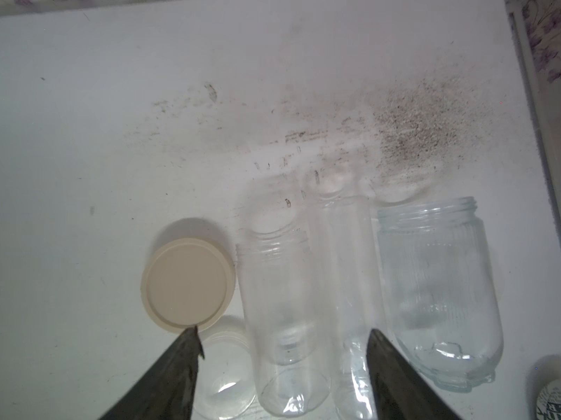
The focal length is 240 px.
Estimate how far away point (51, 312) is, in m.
0.215
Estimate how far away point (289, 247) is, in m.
0.237
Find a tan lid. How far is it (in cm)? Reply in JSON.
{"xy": [189, 274], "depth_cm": 21.8}
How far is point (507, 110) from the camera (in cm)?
27.2
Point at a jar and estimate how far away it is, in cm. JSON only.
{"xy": [283, 303], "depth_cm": 23.3}
